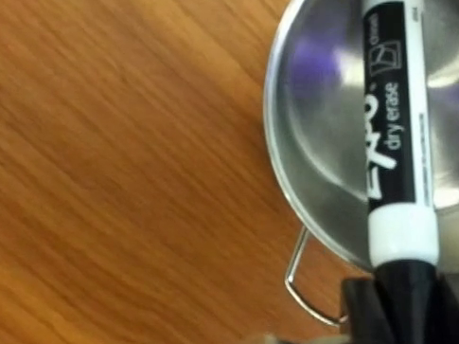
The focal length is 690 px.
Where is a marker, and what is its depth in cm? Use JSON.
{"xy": [402, 220], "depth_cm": 17.2}
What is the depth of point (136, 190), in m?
0.247
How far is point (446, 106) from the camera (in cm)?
23.5
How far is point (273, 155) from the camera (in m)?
0.174
